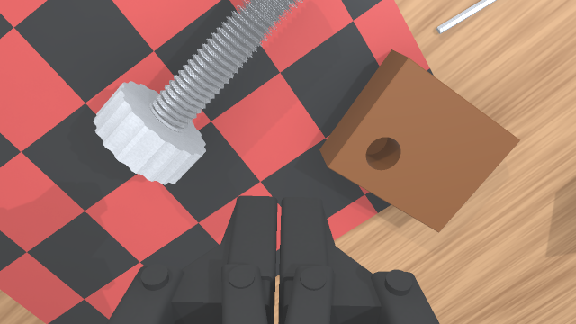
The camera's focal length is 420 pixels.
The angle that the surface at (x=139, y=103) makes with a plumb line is 0 degrees.
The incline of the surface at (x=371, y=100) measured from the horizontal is 89 degrees.
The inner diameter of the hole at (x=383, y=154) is 18 millimetres.
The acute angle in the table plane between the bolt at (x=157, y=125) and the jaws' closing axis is 47 degrees.
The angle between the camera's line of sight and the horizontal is 66 degrees.
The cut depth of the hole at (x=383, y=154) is 21 millimetres.
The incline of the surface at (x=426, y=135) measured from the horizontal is 0 degrees.
